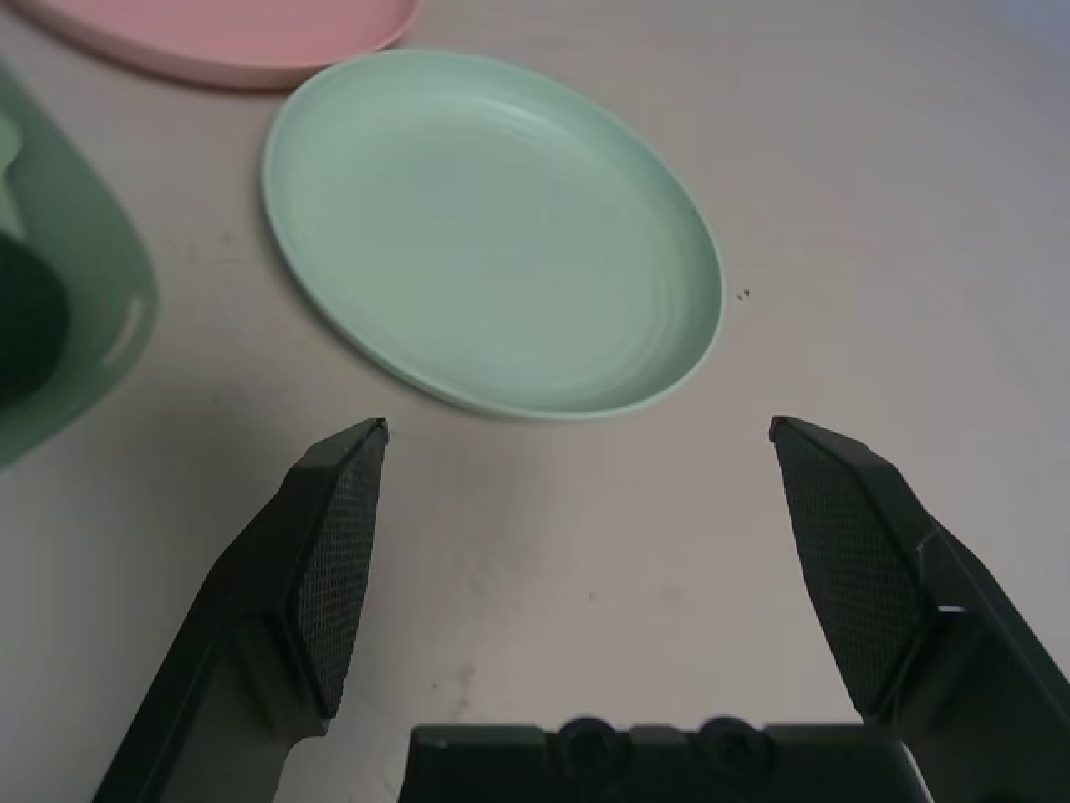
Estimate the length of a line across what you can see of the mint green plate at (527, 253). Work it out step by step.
True size ~ 18.2 cm
Endpoints: (268, 142), (714, 333)
Size in the image = sqrt((714 - 268)**2 + (333 - 142)**2) = 485 px
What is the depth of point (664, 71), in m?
0.380
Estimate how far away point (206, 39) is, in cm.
27.2
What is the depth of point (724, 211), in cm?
32.8
